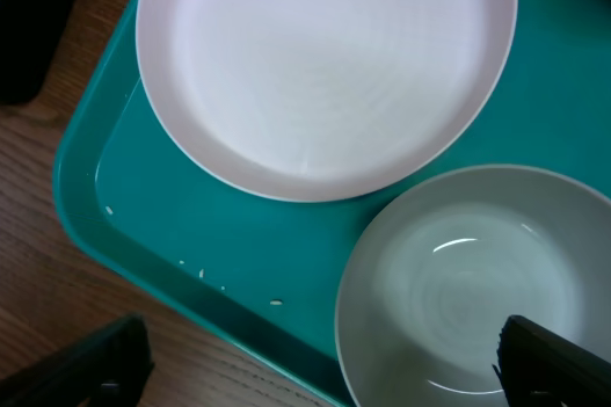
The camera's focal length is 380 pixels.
Distance the end effector must still advance to come level with the teal tray at (589,111)?
A) 0.034 m B) 0.189 m C) 0.107 m D) 0.061 m
C)
What's the left-right separation from the fingertips to the teal tray at (589,111)?
A) 0.126 m to the left B) 0.126 m to the right
B)
Up-down offset from the TCP line to the teal tray at (589,111), per the wrist camera?
A) 0.034 m down B) 0.034 m up
B)
